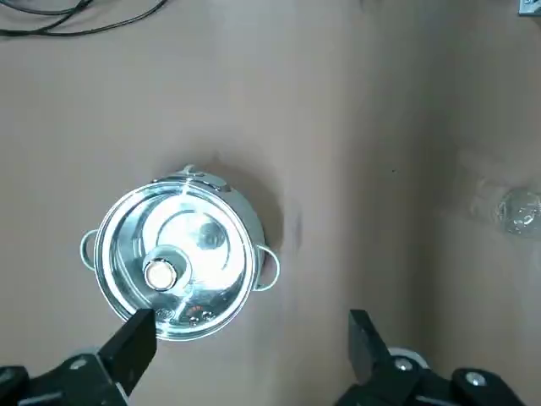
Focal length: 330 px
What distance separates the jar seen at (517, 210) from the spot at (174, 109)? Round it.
25 inches
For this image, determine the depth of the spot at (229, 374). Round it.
25 inches
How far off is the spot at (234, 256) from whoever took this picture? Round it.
23 inches
